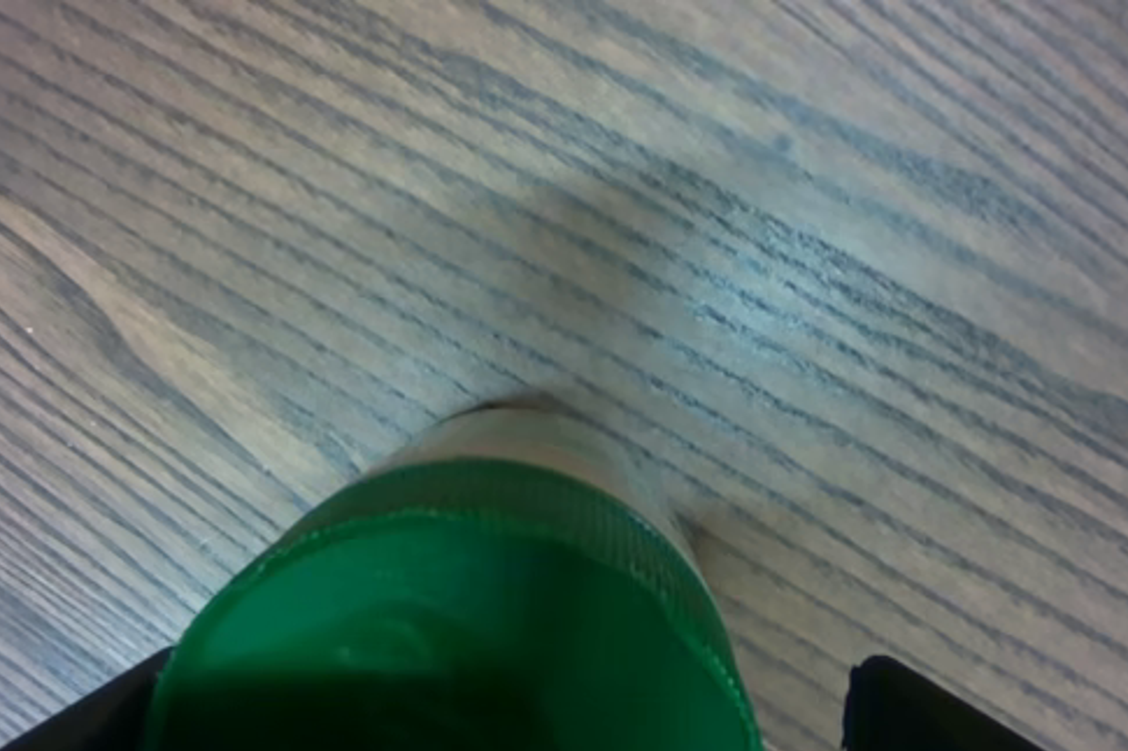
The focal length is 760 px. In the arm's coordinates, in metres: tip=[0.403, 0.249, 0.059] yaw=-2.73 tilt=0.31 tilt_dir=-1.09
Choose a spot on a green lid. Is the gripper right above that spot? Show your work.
Green lid: pixel (452, 673)
Spot straight below the gripper: (545, 692)
Error right in the image: about -0.007 m
Error up in the image: about 0.013 m
Image right, in the arm's axes = (cos(yaw), sin(yaw)) = (cos(-2.73), sin(-2.73)) = (-0.916, -0.400)
Image up, in the arm's axes = (-sin(yaw), cos(yaw)) = (0.400, -0.916)
Move = error right * image right + error up * image up = -0.007 * (-0.916, -0.400) + 0.013 * (0.400, -0.916) = (0.012, -0.009) m
New position = tip + move = (0.403, 0.249) + (0.012, -0.009) = (0.415, 0.240) m
Length of the move = sqrt(0.012^2 + (-0.009)^2) = 0.015 m
Lined up (within 0.02 m)? 0.015 < 0.02, so yes
